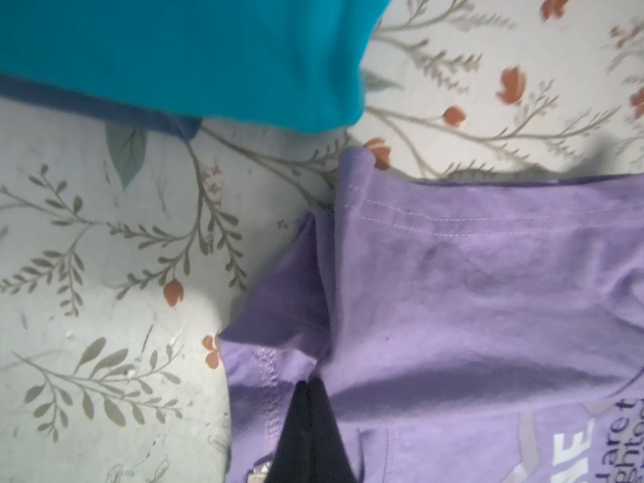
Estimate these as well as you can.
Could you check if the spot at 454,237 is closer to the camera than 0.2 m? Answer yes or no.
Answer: yes
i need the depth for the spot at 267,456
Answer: Roughly 0.129 m.
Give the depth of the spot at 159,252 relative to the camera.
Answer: It's 0.107 m away.
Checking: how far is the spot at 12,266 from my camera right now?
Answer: It's roughly 0.095 m from the lens.
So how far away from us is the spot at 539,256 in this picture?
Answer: It's about 0.141 m away.
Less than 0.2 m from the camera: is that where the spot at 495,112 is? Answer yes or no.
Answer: yes
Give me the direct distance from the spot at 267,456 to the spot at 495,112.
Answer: ~0.187 m
